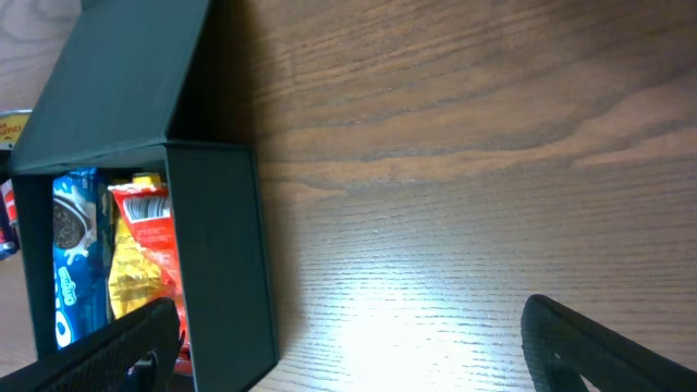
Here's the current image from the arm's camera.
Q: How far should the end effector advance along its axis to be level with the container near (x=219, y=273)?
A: ~0.121 m
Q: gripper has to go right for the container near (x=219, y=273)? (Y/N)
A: N
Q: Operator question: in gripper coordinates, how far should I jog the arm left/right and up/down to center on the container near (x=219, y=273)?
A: left by 0.085 m / down by 0.076 m
